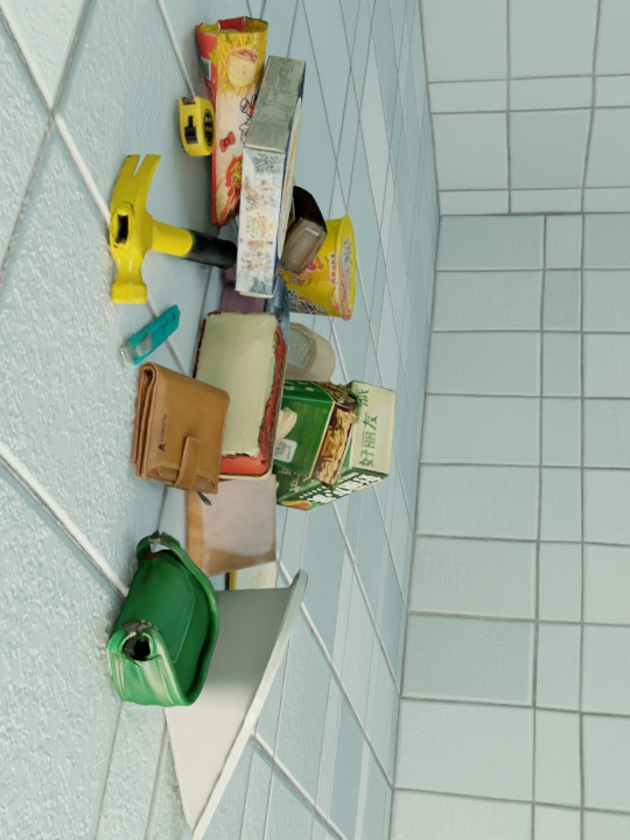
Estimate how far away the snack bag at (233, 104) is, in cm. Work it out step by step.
Edge pixels: (217, 20), (235, 216)
Real size ~ 21.0 cm
Apparent size = sqrt((235 - 217)**2 + (216 - 20)**2) = 197 px
Focal length ~ 1070 px
Distance = focal length * real size / apparent size = 1070 * 21.0 / 197 = 114.1 cm
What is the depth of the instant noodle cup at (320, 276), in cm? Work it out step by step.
Edge pixels: (344, 215), (344, 320)
Real size ~ 13.8 cm
Apparent size = 320 - 215 = 105 px
Distance = focal length * real size / apparent size = 1070 * 13.8 / 105 = 140.6 cm
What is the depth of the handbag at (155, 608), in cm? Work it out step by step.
Edge pixels: (176, 539), (126, 702)
Real size ~ 15.0 cm
Apparent size = sqrt((176 - 126)**2 + (702 - 539)**2) = 170 px
Distance = focal length * real size / apparent size = 1070 * 15.0 / 170 = 94.4 cm
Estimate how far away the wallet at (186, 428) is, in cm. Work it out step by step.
Edge pixels: (179, 372), (179, 489)
Real size ~ 10.9 cm
Apparent size = 489 - 372 = 117 px
Distance = focal length * real size / apparent size = 1070 * 10.9 / 117 = 99.7 cm
